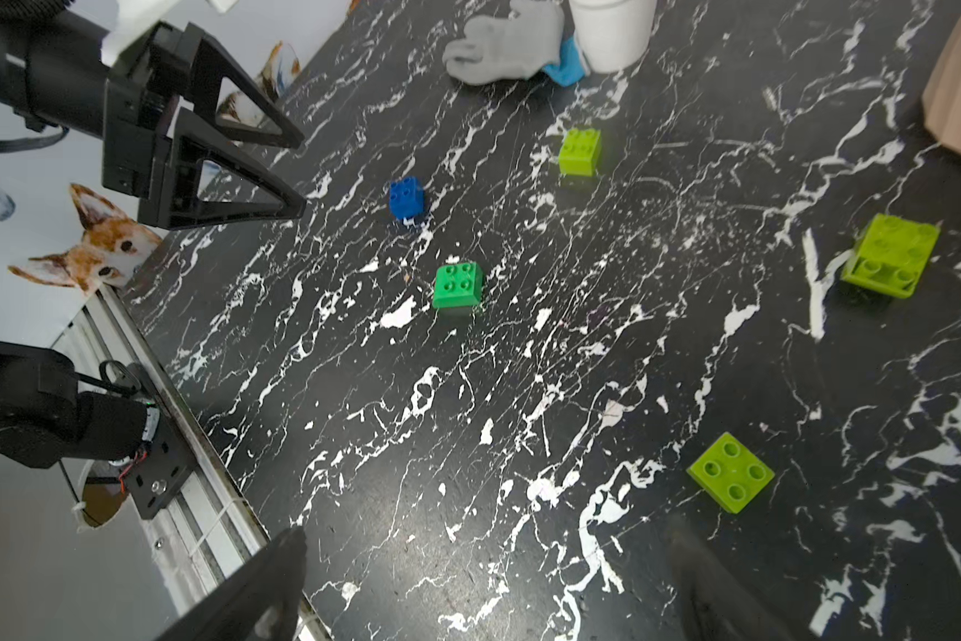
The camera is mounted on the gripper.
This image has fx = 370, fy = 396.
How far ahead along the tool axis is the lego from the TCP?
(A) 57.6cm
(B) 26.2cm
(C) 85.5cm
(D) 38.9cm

(B)

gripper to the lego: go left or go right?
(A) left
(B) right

(A)

